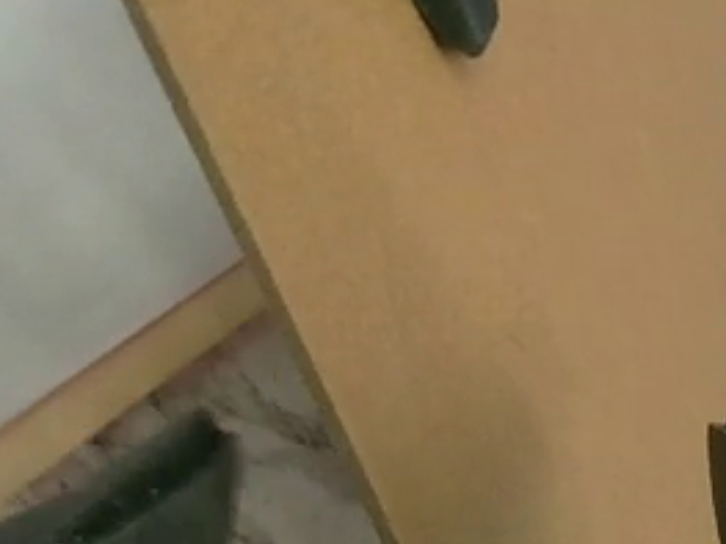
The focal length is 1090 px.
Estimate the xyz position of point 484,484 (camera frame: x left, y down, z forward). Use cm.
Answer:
(-1.8, 3.1, 15.7)

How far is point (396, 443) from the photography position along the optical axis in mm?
140

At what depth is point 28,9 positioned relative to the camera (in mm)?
399

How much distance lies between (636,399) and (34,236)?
0.234m

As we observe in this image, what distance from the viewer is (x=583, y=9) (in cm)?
21.8

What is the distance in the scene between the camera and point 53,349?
37.0 centimetres

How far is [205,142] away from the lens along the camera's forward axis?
0.119 meters

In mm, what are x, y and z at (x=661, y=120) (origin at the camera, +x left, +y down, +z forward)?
(-71, -36, 253)

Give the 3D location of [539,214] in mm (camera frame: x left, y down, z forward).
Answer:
(-31, -10, 186)

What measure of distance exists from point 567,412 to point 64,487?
218 millimetres

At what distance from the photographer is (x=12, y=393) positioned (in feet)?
1.178

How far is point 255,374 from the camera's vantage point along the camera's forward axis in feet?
1.336

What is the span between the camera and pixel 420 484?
0.143m

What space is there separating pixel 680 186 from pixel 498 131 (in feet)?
0.327

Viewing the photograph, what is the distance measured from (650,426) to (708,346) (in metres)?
0.052

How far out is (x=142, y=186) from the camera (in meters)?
0.404

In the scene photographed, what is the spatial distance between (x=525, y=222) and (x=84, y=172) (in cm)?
24.7
